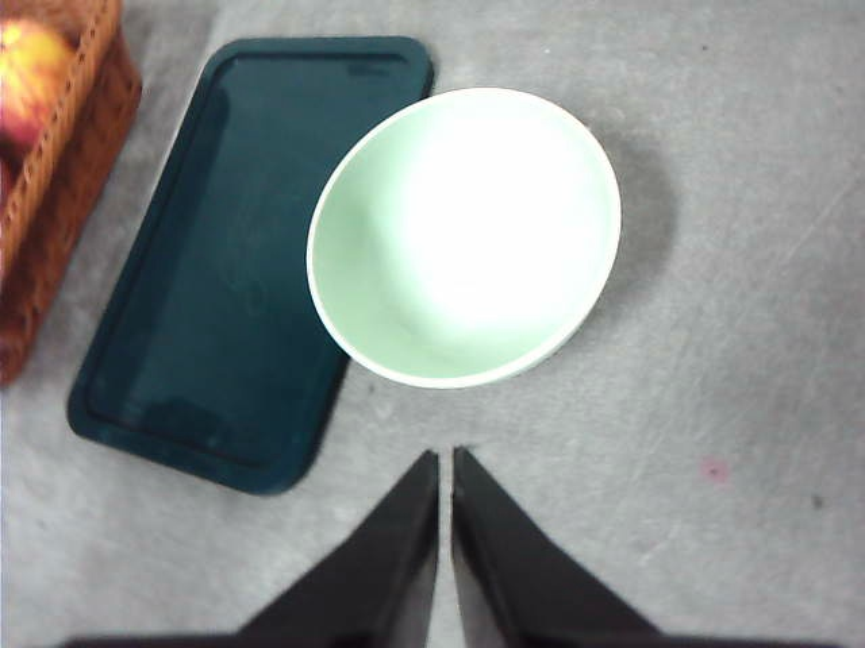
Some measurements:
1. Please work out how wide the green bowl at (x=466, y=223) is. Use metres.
I'd say 0.135 m.
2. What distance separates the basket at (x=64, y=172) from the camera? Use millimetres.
I'd estimate 367 mm.
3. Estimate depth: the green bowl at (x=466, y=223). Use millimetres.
Close to 319 mm.
